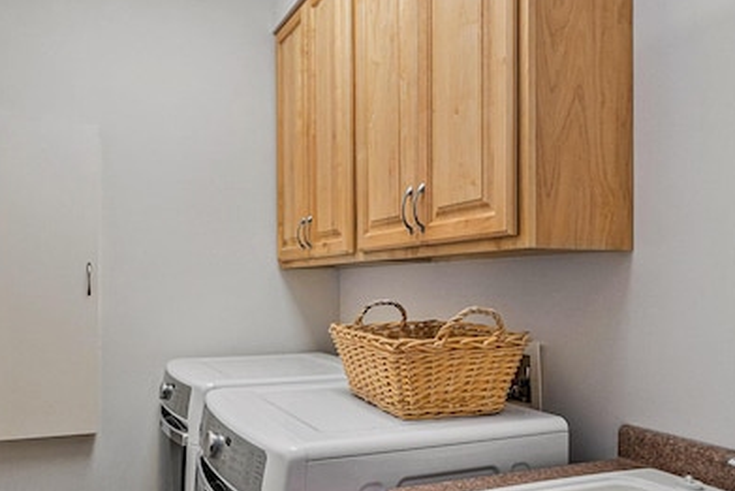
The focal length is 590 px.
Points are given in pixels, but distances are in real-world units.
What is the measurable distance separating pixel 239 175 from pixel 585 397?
5.62ft

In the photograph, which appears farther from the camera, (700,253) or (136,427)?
(136,427)

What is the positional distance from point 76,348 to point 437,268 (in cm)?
142

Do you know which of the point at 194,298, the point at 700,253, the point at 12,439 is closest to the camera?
the point at 700,253

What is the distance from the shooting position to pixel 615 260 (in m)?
1.47

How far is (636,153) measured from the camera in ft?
4.71

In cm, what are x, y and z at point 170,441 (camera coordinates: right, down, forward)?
(-70, 69, 194)

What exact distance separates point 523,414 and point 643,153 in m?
0.64

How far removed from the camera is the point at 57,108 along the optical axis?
7.49 ft

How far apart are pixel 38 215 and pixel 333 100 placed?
47.7 inches

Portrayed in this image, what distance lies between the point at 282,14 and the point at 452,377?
1892 millimetres

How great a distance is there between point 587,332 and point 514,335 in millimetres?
208

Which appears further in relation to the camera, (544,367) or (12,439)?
(12,439)

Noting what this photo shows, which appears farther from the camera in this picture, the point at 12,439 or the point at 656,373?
the point at 12,439

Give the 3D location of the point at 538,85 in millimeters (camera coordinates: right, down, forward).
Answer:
(344, -325, 1327)

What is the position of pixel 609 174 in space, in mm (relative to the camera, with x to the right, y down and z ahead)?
(521, -149, 1407)

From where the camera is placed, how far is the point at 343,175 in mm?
2029

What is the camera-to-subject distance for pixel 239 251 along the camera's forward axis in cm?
258

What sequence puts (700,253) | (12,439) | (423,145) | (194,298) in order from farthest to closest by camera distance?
1. (194,298)
2. (12,439)
3. (423,145)
4. (700,253)

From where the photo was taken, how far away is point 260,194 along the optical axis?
2660 millimetres

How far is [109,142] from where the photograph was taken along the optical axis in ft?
7.76

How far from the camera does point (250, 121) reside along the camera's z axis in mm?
2666

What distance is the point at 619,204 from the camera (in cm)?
142
